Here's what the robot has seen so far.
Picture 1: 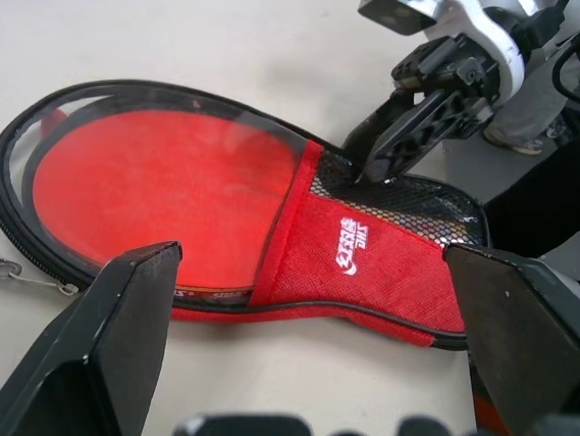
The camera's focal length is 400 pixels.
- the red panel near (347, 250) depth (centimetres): 21
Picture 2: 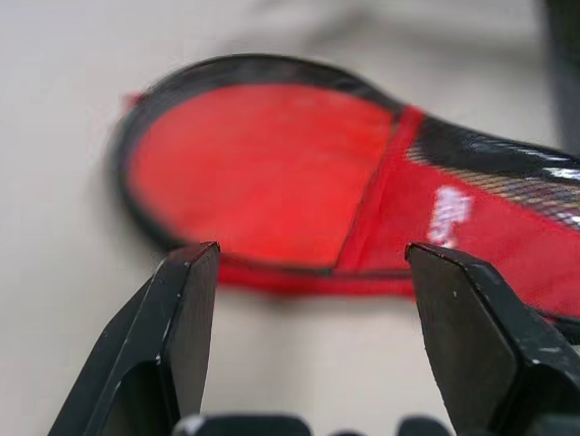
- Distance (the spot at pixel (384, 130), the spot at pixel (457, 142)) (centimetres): 4
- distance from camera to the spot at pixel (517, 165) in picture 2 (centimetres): 20
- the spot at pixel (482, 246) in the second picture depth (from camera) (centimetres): 17
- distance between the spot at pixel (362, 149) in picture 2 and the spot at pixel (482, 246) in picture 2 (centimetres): 8
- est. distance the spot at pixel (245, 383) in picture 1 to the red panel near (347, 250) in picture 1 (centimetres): 8
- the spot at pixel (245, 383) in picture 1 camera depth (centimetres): 16
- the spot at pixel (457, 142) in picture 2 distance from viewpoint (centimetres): 22
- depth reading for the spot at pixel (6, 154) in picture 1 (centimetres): 19
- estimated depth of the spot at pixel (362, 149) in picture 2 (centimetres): 22
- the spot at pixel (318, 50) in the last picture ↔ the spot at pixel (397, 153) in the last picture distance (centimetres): 12
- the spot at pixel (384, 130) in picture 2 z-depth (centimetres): 23
